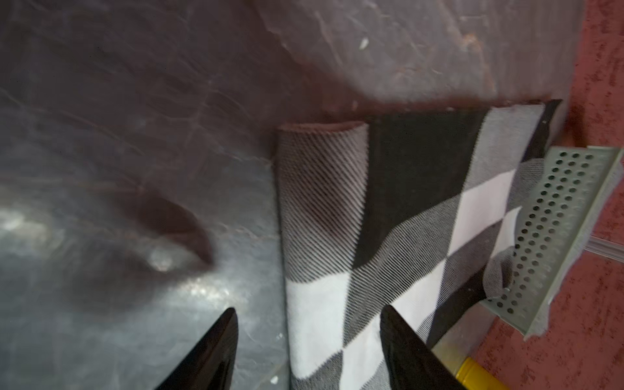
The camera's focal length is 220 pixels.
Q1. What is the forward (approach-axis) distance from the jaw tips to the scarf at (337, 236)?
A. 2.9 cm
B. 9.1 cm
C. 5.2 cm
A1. A. 2.9 cm

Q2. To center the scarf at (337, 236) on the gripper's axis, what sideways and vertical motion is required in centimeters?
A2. 1.4 cm right / 1.8 cm up

